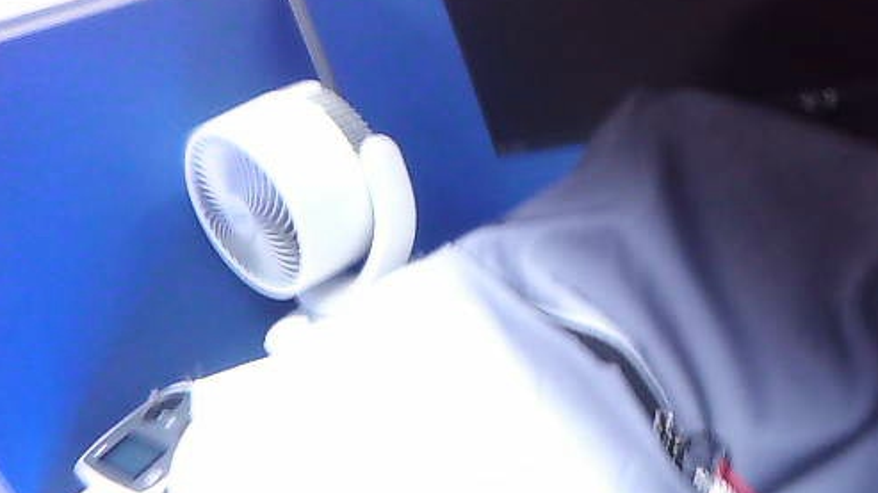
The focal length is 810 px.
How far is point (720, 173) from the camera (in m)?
0.449
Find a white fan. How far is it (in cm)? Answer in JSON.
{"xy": [301, 193], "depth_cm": 84.1}
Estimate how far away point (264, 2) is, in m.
1.058
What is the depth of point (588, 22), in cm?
66.6
